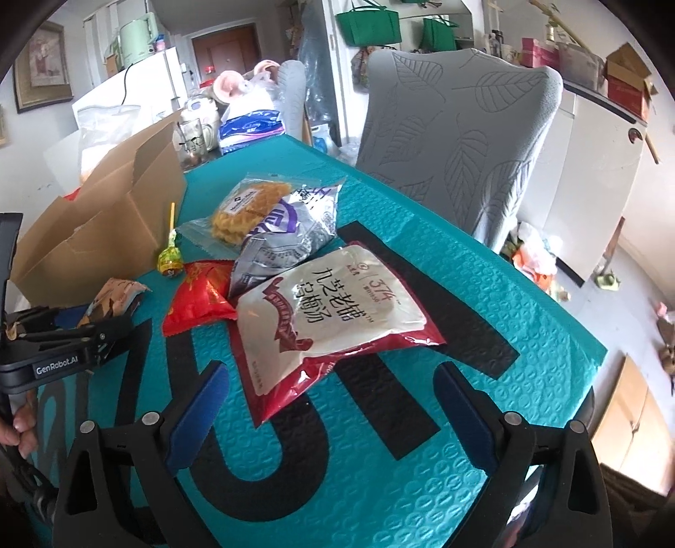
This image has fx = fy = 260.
Operator: checking depth order, the spot at [179, 365] or the spot at [437, 475] nearer the camera?
Robot: The spot at [437, 475].
Operator: Tell me the distance from the camera to the big white bag located at [333, 312].
Robot: 13.1 centimetres.
Operator: At what distance from the camera does the spot at [511, 127] appear?
Robot: 24.0 centimetres.
Operator: In this picture, how far from the camera is the spot at [333, 211]?
Robot: 18.9 centimetres.
Operator: How far is the spot at [437, 93] from me, looking through this camera?
Robot: 34.3 centimetres.
